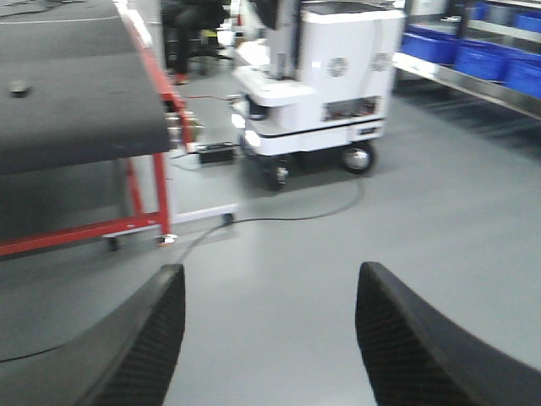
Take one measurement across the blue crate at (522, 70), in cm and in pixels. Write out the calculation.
True span ≈ 19.1 cm
Opposite edges: (522, 59), (522, 91)
Apparent span = 91 - 59 = 32 px
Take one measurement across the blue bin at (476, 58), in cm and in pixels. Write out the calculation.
True span ≈ 34.6 cm
Opposite edges: (456, 54), (508, 65)
Apparent span = sqrt((508 - 456)^2 + (65 - 54)^2) = 53 px
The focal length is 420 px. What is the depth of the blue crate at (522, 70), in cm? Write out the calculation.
Depth = focal length * true span / apparent span = 420 * 19.1 / 32 = 250.7 cm
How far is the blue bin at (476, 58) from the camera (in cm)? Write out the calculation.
Depth = focal length * true span / apparent span = 420 * 34.6 / 53 = 274.2 cm
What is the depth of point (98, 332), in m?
0.080
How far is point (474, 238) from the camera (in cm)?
184.0
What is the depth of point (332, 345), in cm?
131.1
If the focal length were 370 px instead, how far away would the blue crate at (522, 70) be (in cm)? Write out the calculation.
Depth = focal length * true span / apparent span = 370 * 19.1 / 32 = 220.8 cm
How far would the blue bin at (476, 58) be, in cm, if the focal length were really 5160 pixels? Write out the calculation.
Depth = focal length * true span / apparent span = 5160 * 34.6 / 53 = 3368.6 cm
